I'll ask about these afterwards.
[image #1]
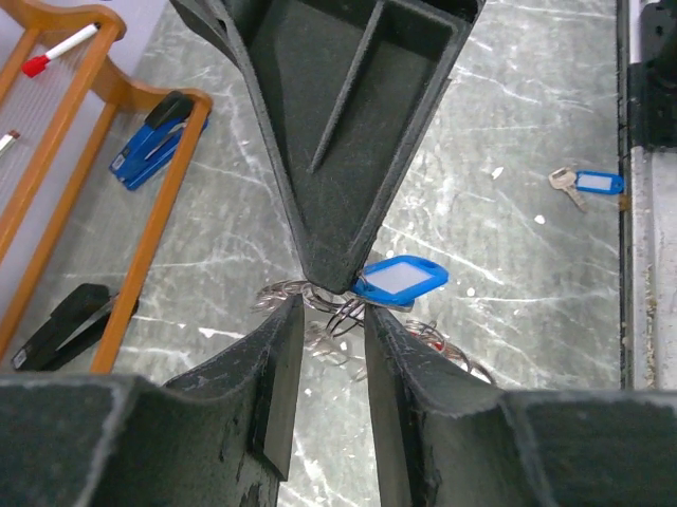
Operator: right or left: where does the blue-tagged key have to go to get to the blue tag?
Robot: Left
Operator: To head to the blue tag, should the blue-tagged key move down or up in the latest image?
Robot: Down
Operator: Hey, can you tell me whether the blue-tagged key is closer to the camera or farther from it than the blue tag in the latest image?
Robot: Farther
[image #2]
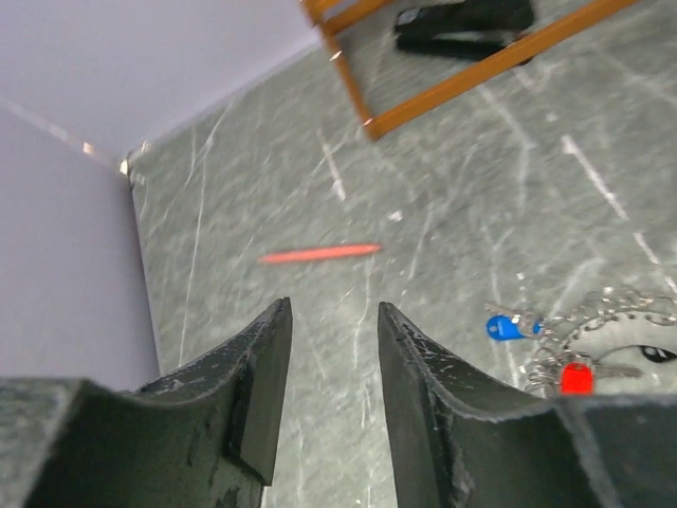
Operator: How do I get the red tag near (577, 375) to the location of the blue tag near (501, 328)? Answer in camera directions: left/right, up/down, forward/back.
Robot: 4.8 centimeters left, 3.2 centimeters up, 3.6 centimeters forward
